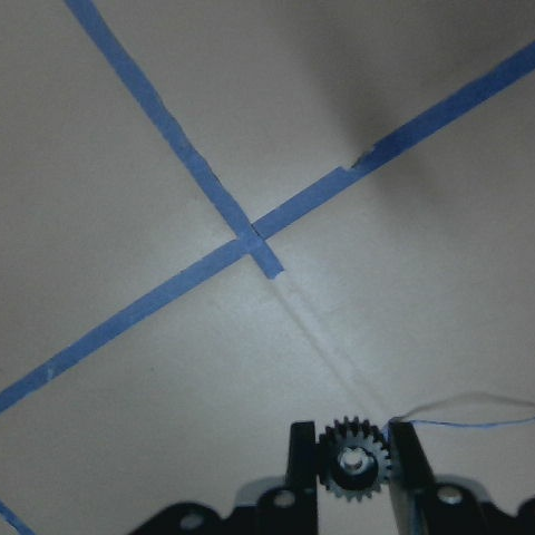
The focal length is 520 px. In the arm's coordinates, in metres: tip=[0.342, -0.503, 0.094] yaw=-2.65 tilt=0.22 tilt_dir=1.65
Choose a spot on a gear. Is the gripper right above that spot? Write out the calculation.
Gear: pixel (353, 456)
Spot straight below the gripper: (351, 454)
Offset right in the picture ≈ 0.001 m
Offset up in the picture ≈ 0.005 m
Picture right, in the arm's axes = (cos(yaw), sin(yaw)) = (cos(-2.65), sin(-2.65)) = (-0.882, -0.472)
Picture up, in the arm's axes = (-sin(yaw), cos(yaw)) = (0.472, -0.882)
Move = offset right × picture right + offset up × picture up = 0.001 × (-0.882, -0.472) + 0.005 × (0.472, -0.882) = (0.001, -0.005) m
New position = tip + move = (0.342, -0.503) + (0.001, -0.005) = (0.343, -0.508) m
Length of the move = √(0.001² + (-0.005)²) = 0.005 m
Lined up (within 0.02 m)? 0.005 < 0.02, so yes
